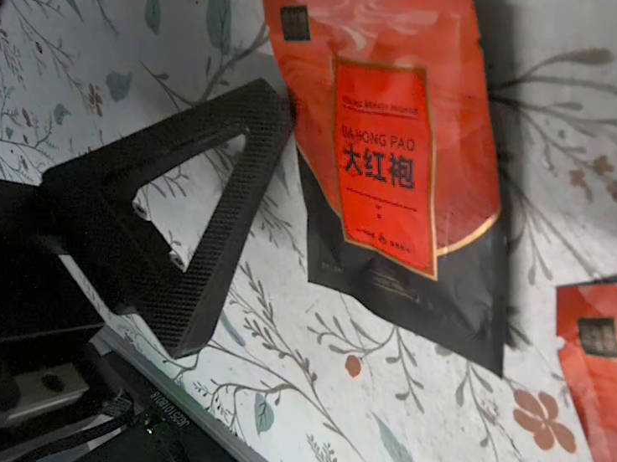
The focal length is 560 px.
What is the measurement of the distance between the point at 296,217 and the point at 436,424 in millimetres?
80

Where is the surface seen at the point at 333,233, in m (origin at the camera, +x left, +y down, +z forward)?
(-0.009, 0.001, 0.175)

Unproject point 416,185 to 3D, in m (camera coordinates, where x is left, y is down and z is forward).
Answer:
(-0.027, -0.010, 0.136)

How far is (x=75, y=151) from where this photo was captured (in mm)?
364

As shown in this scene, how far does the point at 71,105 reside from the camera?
339 millimetres

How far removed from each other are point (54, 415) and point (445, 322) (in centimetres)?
10.7

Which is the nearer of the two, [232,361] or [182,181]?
[182,181]

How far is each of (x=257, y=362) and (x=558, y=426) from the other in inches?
6.21

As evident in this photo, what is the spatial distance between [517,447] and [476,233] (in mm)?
63

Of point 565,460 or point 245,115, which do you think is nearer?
point 565,460

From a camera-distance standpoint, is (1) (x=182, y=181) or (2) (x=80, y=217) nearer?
(2) (x=80, y=217)

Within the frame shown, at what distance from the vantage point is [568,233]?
0.113 m

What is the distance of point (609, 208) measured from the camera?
4.06 inches

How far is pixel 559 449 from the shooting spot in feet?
0.447

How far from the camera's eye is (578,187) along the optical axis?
107 mm

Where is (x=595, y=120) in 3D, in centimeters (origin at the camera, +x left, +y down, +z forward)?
(-5.6, -2.0, 10.0)

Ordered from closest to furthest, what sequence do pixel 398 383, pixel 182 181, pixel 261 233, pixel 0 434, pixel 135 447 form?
pixel 0 434 < pixel 398 383 < pixel 261 233 < pixel 182 181 < pixel 135 447

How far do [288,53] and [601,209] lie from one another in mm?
96

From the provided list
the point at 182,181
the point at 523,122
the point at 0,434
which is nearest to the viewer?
the point at 523,122

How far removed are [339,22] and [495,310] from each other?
77 mm

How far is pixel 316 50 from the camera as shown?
0.499ft

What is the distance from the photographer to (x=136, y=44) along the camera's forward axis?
250 mm

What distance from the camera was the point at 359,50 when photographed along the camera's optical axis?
13.9 cm
